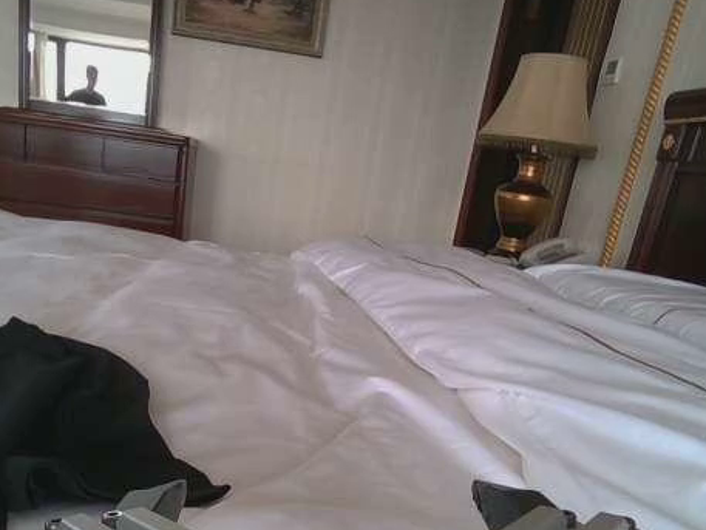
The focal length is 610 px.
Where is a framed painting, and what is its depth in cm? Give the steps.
Location: (263, 13)
Opposite edges: (176, 6), (324, 17)
Size in the image = sqrt((324 - 176)^2 + (17 - 6)^2) = 148 px
Real size: about 77.4 cm
Depth = focal length * real size / size in the image = 610 * 77.4 / 148 = 319.0 cm
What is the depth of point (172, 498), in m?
0.185
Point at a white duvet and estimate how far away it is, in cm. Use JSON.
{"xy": [345, 380], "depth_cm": 67.9}
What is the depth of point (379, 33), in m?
3.247
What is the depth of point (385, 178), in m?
3.492
